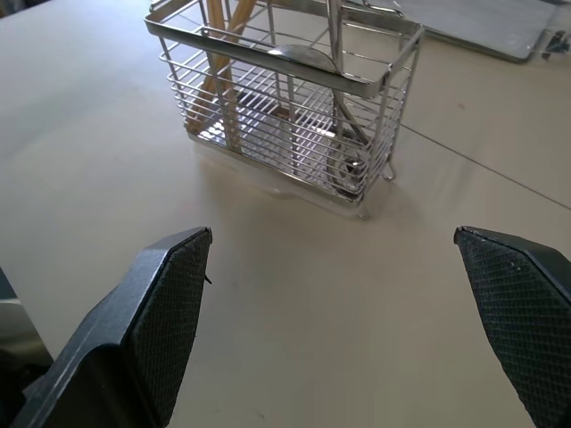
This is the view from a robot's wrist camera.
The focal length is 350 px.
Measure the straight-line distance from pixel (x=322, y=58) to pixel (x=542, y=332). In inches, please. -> Looks like 7.6 in.
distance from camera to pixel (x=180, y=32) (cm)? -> The camera is 24.9 cm from pixel (x=180, y=32).
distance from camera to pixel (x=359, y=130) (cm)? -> 27.1 cm, roughly.
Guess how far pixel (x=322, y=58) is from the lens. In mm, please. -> Roughly 217 mm.
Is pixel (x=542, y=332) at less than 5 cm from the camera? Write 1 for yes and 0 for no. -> 0
